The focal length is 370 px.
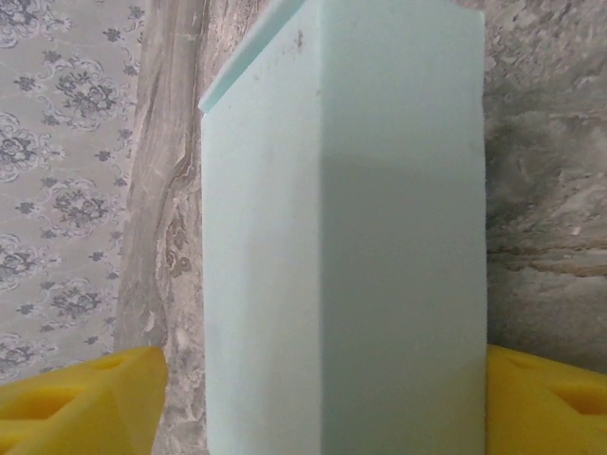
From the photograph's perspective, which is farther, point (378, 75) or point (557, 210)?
point (557, 210)

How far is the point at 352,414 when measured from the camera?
0.214ft

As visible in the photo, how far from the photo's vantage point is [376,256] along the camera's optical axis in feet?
0.219

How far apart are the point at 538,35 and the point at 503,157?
1.24 inches

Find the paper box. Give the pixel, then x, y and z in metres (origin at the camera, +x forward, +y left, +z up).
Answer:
[346, 246], at (0.065, -0.007, -0.003)

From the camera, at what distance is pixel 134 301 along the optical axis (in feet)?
1.193

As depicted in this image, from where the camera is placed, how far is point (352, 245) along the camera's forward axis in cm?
6.5

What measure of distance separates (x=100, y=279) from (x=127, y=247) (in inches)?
3.54

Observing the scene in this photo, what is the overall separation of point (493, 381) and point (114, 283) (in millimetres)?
455

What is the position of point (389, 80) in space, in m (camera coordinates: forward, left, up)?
(0.069, -0.015, 0.028)

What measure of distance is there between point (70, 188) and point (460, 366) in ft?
1.342

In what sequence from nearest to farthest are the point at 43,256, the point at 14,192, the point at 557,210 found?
the point at 557,210, the point at 14,192, the point at 43,256

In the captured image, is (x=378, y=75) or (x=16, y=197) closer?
(x=378, y=75)

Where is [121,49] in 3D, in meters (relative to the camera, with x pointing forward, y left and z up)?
(0.352, 0.178, 0.170)

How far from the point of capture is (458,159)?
0.245 feet

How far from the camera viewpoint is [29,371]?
422 mm

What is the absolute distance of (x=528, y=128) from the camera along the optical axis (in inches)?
3.83

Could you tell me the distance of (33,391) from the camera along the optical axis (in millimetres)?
70
